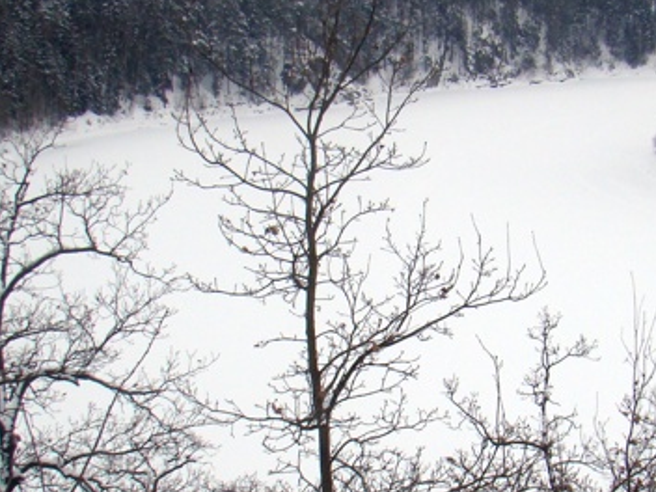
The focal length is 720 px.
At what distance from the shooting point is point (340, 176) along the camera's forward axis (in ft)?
23.7

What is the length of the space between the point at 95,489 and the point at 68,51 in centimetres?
8489

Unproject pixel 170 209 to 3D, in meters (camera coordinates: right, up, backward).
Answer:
(-9.32, 2.00, -47.02)

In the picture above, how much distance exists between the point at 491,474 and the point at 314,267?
2.56 meters

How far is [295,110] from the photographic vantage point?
7.61 m

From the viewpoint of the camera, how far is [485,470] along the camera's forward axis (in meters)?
6.18

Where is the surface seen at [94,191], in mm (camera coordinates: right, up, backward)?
(-2915, 648, -10007)

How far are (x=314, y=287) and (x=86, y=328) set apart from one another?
405 cm

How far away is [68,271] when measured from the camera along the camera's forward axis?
120 ft

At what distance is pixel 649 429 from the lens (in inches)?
381

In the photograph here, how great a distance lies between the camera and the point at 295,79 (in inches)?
272

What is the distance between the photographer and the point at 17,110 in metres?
74.7

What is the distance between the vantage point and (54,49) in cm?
8483

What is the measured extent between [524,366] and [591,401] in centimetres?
291

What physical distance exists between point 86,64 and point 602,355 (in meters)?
75.1

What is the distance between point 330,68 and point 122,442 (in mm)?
6397

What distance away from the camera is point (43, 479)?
8475mm

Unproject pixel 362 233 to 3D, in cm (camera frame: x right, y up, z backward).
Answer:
(229, 59, -4334)
